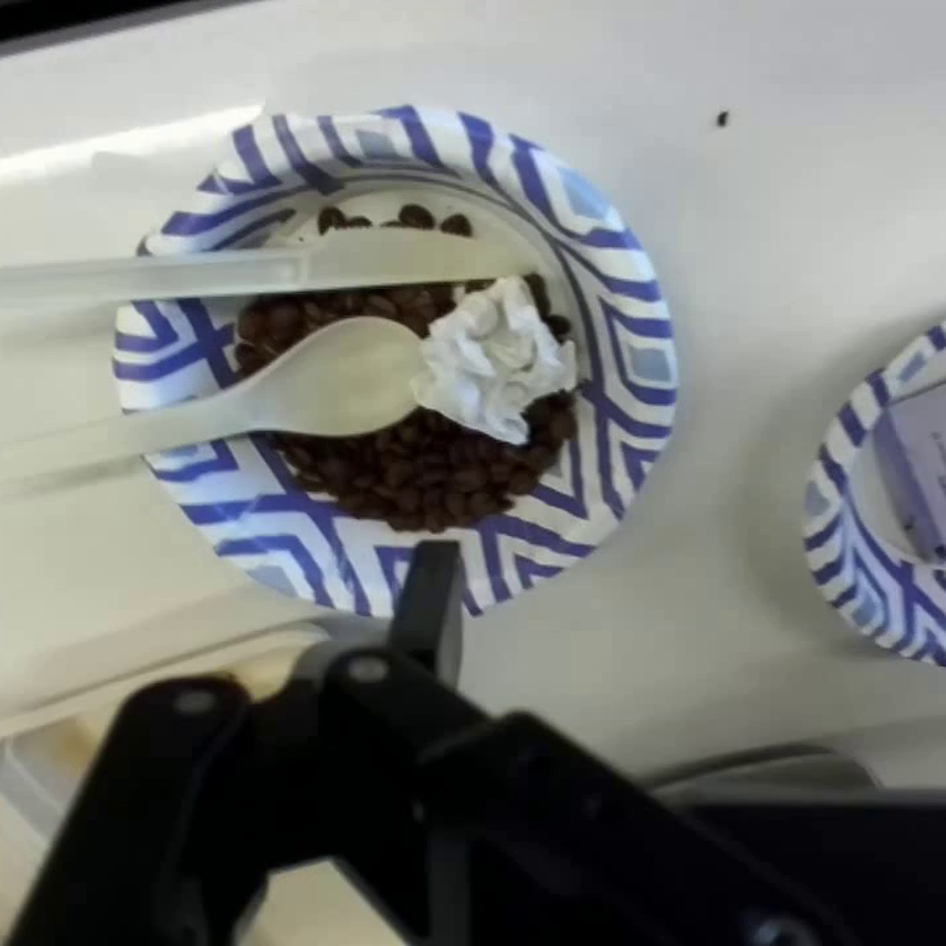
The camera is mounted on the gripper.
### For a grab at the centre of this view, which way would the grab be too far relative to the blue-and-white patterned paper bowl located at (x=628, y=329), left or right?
left

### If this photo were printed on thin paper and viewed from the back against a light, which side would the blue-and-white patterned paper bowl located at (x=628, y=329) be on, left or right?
left

